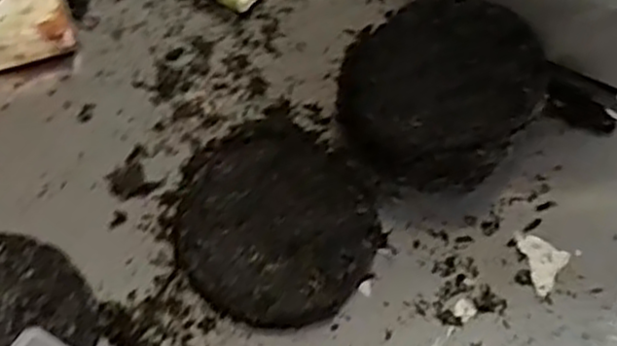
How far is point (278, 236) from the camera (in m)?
0.781
